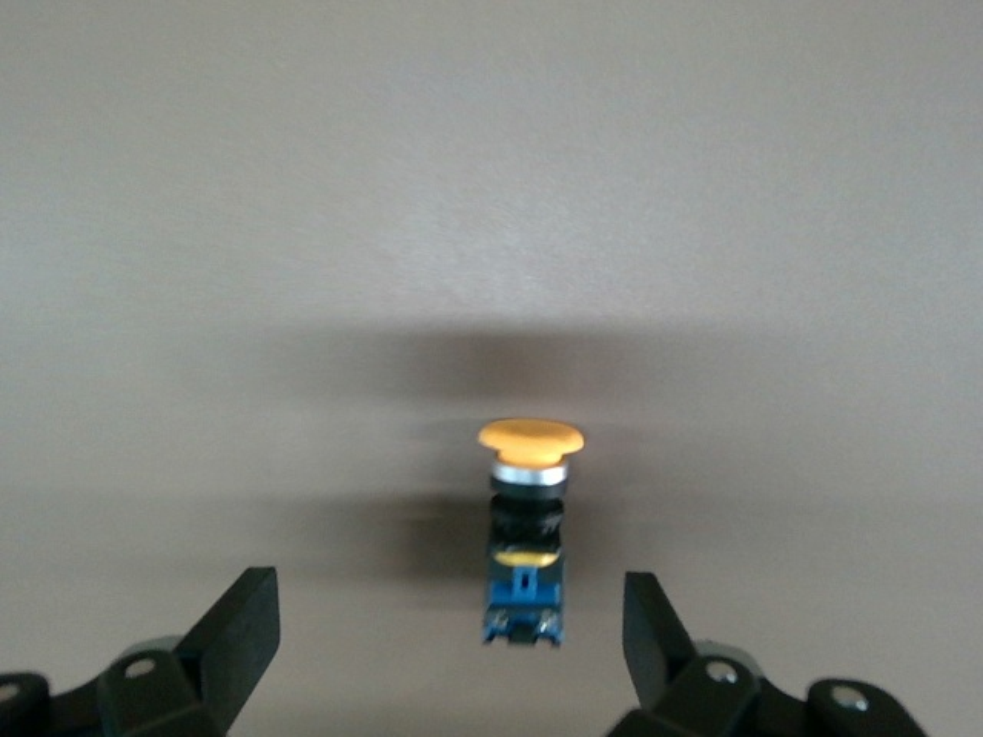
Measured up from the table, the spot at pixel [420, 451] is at 0.0 centimeters.
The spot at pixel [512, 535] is 2.9 centimeters above the table.
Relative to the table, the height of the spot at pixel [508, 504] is 2.6 centimeters.
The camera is 23.6 centimeters above the table.
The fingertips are 8.1 centimeters off the table.
